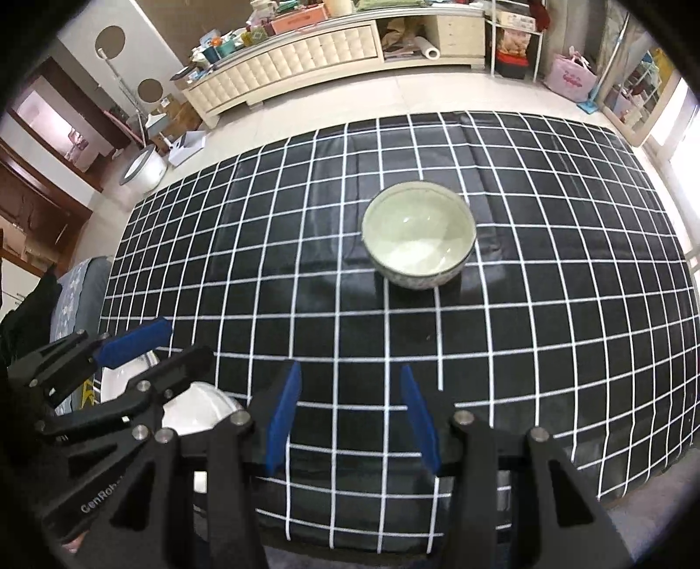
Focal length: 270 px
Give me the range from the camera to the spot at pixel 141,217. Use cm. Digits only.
45.8
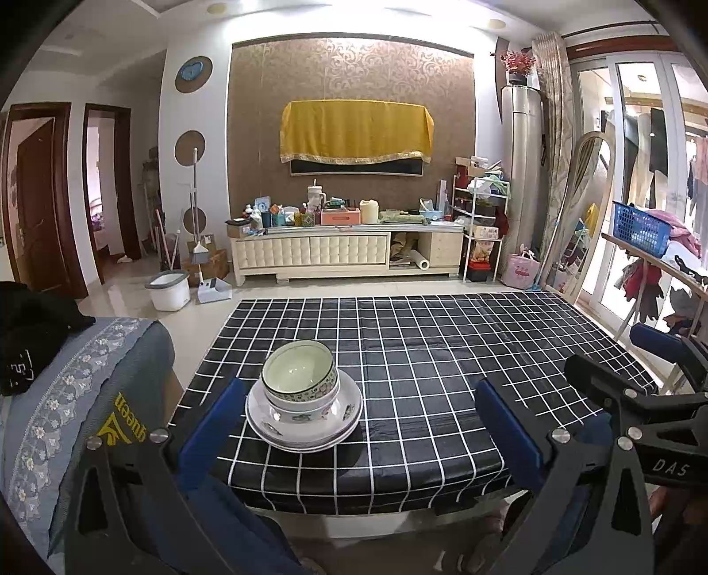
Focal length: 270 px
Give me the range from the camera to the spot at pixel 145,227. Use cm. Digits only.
261.4
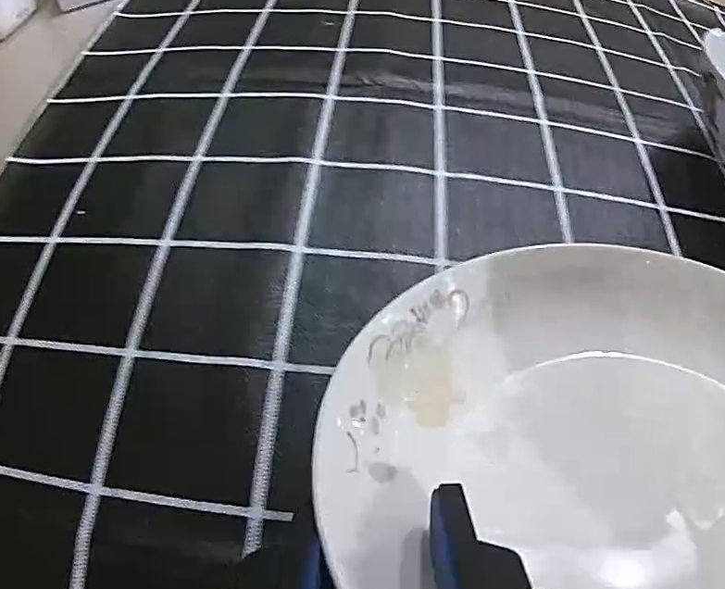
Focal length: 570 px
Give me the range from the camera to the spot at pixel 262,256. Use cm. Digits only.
19.9
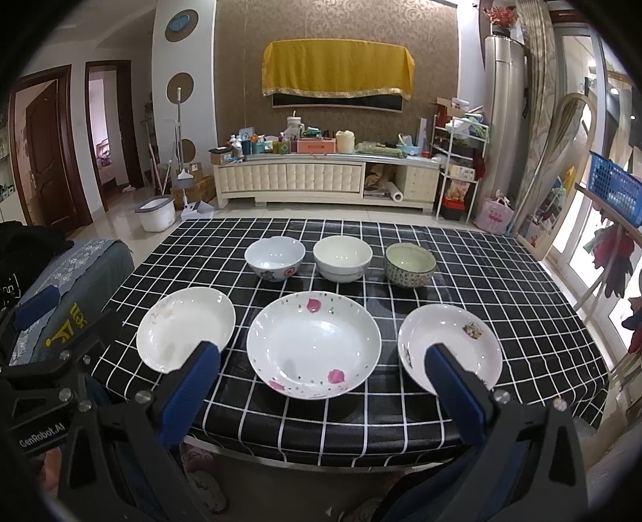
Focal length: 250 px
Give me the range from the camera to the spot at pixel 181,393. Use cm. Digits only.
7.2
